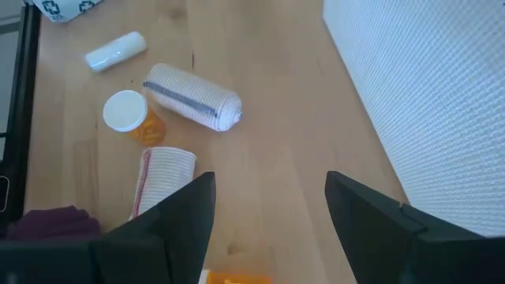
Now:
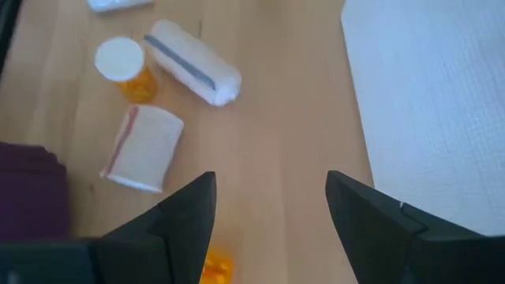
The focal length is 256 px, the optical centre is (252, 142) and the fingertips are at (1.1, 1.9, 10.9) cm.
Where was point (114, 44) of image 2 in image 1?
[118, 98]
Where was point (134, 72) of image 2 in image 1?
[141, 118]
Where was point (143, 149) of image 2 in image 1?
[162, 188]
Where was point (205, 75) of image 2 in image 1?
[205, 105]
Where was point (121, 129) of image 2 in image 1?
[140, 174]
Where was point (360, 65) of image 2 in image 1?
[353, 59]
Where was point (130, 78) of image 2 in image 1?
[138, 125]
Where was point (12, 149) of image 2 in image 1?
[45, 213]
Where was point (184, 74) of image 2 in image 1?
[186, 109]
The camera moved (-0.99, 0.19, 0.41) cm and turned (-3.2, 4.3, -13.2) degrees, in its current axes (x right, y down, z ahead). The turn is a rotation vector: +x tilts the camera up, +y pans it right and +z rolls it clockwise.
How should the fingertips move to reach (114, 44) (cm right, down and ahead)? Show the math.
In image 1: (118, 98)
Lens distortion: small
With the camera's turn undone = (118, 98) rotated by (3.2, -4.3, 13.2) degrees = (107, 47)
Disparity in x = 107 − 114 = -7 px, too small to triangulate
Depth ≈ 24.3 cm
Right of the camera ≈ -13.3 cm
Down from the camera ≈ -9.4 cm
Offset = (right, down, depth) − fingertips = (-13.3, -9.4, 24.3) − (1.1, 1.9, 10.9) = (-14.4, -11.3, 13.4) cm
Would the fingertips close on that exact spot? no
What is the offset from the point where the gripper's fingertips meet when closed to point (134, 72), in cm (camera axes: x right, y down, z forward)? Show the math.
In image 1: (141, 118)
Lens distortion: small
With the camera's turn undone = (141, 118) rotated by (3.2, -4.3, 13.2) degrees = (127, 74)
Disparity in x = 127 − 134 = -7 px, too small to triangulate
Depth ≈ 23.8 cm
Right of the camera ≈ -11.1 cm
Down from the camera ≈ -6.6 cm
Offset = (right, down, depth) − fingertips = (-11.1, -6.6, 23.8) − (1.1, 1.9, 10.9) = (-12.2, -8.5, 12.9) cm
Would the fingertips close on that exact spot? no
